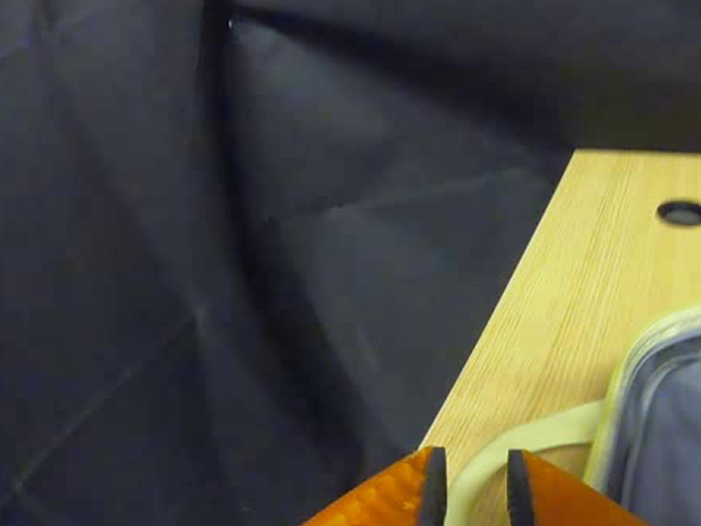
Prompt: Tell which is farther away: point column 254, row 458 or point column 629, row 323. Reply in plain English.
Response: Farther: point column 254, row 458

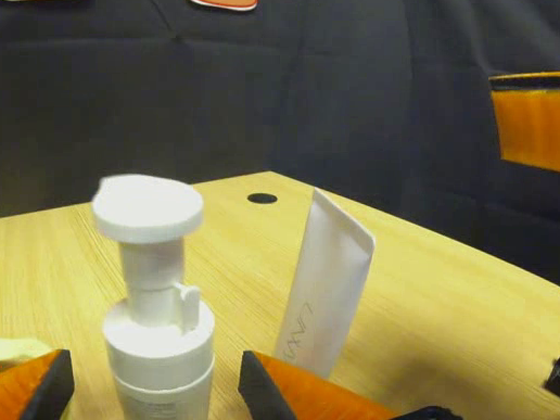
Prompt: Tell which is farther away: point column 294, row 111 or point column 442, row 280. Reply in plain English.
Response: Farther: point column 294, row 111

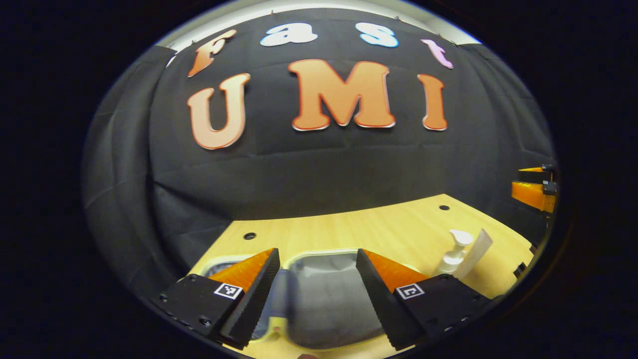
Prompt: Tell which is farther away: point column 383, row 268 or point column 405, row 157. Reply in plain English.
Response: Farther: point column 405, row 157

